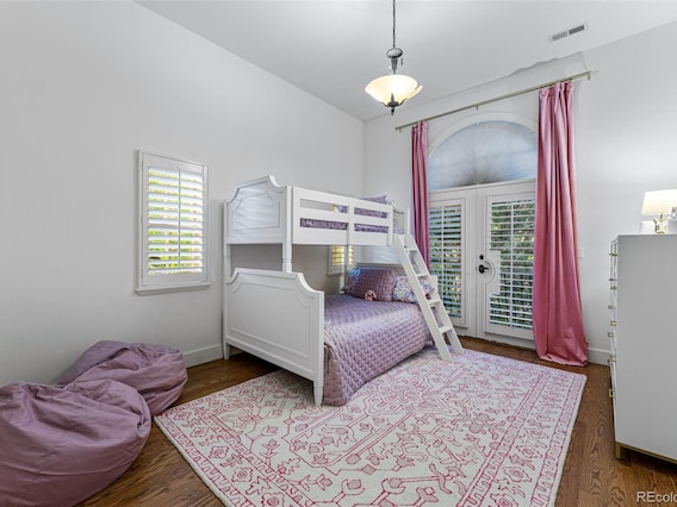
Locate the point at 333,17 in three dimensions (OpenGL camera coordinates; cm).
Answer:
(-5, 202, -279)

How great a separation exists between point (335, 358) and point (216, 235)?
1.77m

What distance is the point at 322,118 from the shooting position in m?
4.42

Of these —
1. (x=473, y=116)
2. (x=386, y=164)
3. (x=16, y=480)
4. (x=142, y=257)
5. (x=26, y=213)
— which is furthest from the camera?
(x=386, y=164)

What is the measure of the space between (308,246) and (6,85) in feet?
9.42

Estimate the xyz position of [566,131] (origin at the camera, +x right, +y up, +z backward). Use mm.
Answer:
(2273, 1222, -3318)

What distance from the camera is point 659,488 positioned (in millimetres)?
1563

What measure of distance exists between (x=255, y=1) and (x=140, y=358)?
2894 mm

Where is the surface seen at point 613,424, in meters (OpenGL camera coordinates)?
(1.75, -1.09, -2.13)

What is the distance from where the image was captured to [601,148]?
127 inches

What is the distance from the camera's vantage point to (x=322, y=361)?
231 cm

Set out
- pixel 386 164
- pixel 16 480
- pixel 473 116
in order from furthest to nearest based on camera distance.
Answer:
pixel 386 164
pixel 473 116
pixel 16 480

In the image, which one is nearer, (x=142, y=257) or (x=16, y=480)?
(x=16, y=480)

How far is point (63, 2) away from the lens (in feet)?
7.59

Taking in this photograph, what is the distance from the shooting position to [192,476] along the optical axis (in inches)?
63.1

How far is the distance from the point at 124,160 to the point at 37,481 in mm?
2183

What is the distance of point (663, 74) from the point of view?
2930 mm

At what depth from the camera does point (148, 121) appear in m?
2.74

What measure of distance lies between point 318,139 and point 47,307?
3353 millimetres

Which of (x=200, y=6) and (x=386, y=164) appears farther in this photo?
(x=386, y=164)

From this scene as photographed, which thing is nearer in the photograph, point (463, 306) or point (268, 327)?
point (268, 327)

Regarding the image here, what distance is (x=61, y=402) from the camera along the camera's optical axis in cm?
164

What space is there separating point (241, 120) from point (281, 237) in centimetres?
163
